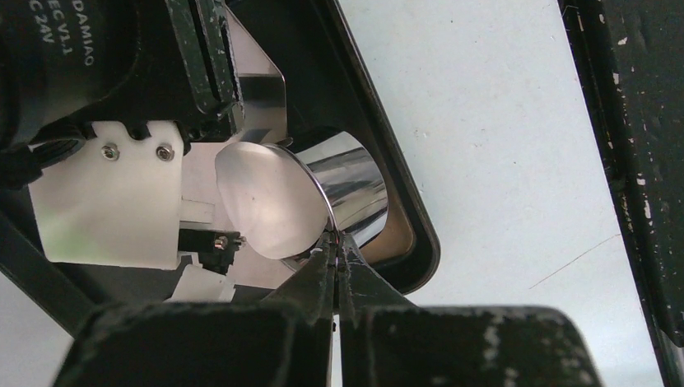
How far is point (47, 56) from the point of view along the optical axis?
2.77 inches

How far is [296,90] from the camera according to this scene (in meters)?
0.230

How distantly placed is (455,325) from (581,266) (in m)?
0.300

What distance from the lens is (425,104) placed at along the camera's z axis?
0.227 metres

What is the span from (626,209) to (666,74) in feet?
0.305

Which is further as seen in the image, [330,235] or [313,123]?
[313,123]

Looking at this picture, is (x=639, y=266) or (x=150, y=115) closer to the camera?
(x=150, y=115)

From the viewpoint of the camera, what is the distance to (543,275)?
0.279 m

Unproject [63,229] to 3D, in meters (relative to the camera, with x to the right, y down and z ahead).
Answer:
(-0.102, 0.013, 0.129)

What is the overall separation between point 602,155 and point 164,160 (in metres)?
0.260

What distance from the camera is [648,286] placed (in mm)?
275

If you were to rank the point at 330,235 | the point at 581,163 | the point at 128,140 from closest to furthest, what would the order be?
1. the point at 128,140
2. the point at 330,235
3. the point at 581,163

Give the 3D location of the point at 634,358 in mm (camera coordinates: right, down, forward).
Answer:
(261, 147, 312)

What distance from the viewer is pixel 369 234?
168 millimetres

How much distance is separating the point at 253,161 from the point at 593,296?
0.294 meters

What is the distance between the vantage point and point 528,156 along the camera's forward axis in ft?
0.777

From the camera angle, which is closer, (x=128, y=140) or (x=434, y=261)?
(x=128, y=140)

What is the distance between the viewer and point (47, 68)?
7.2 centimetres

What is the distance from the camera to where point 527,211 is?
0.838ft

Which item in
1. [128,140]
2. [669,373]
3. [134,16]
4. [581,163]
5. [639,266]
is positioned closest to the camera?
[134,16]

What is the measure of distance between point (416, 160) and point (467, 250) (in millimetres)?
87

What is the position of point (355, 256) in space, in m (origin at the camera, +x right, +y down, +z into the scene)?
(0.004, 0.020, 0.113)

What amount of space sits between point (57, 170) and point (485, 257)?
0.878ft
